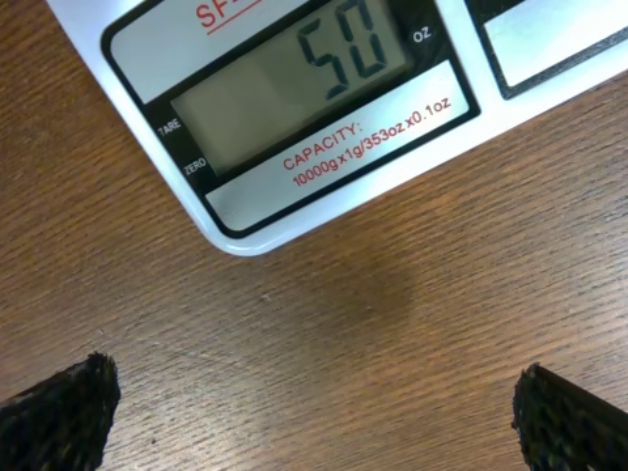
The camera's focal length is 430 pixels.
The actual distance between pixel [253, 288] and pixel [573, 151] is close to 9.6 centimeters.
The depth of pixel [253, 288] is 12.9 centimeters.
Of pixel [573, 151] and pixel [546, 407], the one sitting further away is pixel [573, 151].
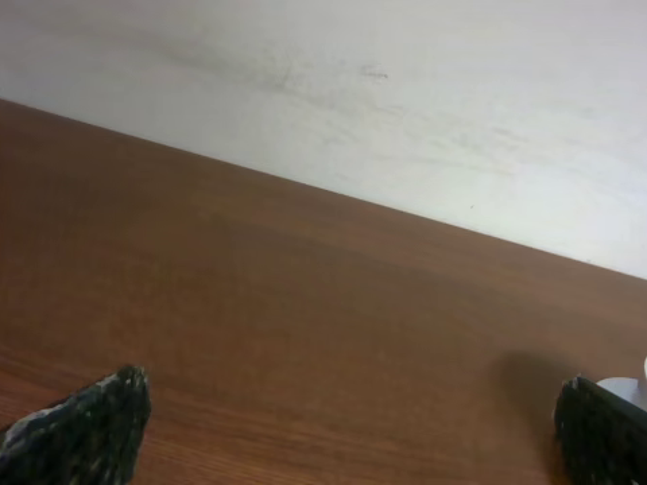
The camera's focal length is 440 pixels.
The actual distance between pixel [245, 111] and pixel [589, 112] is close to 45.1 centimeters.
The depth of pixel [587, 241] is 60.1 centimeters.
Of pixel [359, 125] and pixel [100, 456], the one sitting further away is pixel [359, 125].
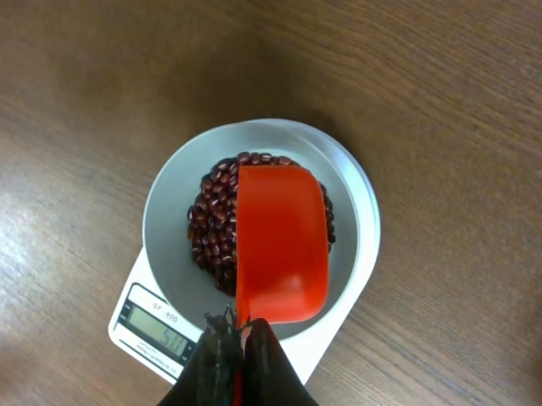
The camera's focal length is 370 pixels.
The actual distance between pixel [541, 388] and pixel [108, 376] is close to 32.3 centimeters.
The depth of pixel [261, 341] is 7.7 centimeters.
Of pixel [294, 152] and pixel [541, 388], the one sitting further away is pixel [541, 388].
